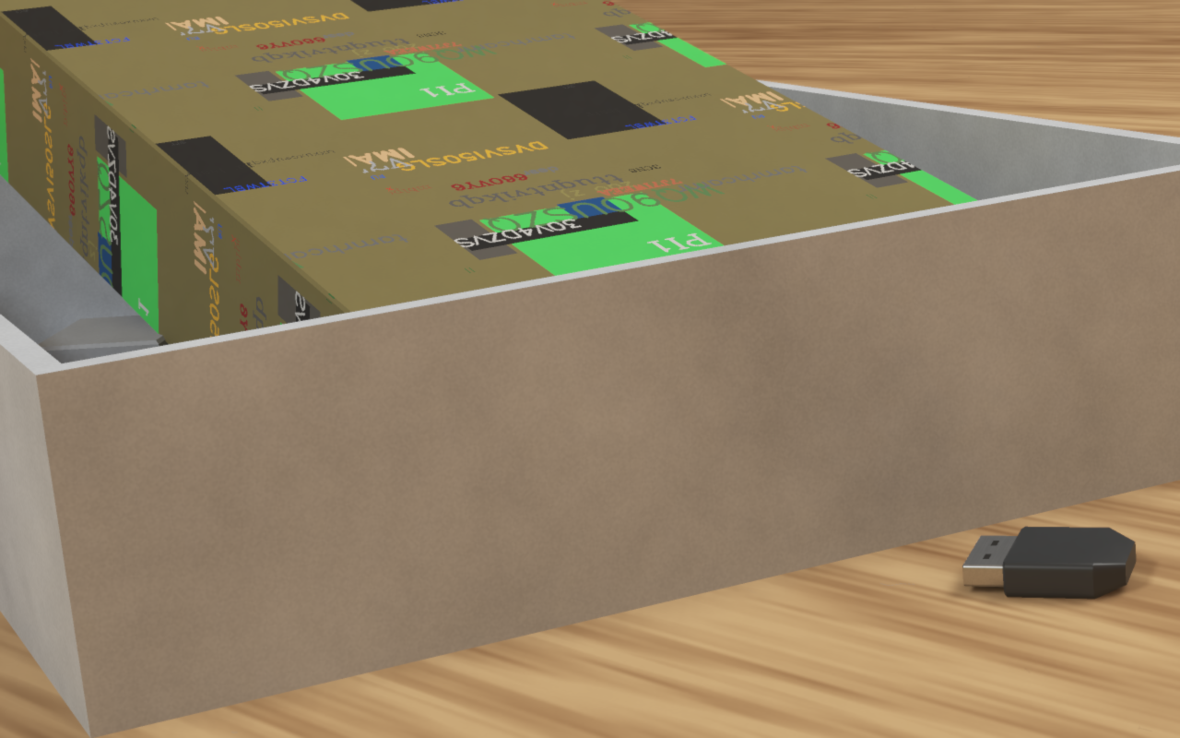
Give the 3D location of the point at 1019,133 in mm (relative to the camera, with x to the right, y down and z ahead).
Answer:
(119, -65, 672)

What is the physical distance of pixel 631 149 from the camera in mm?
666

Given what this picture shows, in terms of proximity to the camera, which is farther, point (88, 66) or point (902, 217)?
point (88, 66)

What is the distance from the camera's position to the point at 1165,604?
501 millimetres

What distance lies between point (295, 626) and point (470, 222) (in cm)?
14.8

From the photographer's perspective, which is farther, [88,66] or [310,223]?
[88,66]

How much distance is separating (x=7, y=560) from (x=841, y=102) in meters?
0.325

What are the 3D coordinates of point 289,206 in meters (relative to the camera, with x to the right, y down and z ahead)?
(-0.076, -0.041, 0.615)

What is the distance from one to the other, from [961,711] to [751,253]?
12.0 centimetres

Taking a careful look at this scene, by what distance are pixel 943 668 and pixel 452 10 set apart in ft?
1.172

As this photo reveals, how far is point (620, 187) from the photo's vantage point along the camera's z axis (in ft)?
2.101

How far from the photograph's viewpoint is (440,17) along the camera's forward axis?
76.2cm

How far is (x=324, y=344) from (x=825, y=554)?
0.130 m

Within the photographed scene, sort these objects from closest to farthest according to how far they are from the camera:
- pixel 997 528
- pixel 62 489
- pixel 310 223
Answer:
pixel 62 489, pixel 997 528, pixel 310 223

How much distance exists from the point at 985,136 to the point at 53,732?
327 millimetres

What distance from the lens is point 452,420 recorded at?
1.657 feet

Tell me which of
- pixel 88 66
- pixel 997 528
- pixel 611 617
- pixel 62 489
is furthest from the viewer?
pixel 88 66

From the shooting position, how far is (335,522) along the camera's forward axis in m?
0.498

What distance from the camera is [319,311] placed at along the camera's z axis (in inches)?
22.59

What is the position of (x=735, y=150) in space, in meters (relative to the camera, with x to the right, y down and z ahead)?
(0.040, -0.060, 0.671)

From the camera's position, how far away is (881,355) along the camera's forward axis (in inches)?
21.44

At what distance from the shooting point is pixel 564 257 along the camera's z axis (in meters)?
0.596

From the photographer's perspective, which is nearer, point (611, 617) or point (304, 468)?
point (304, 468)
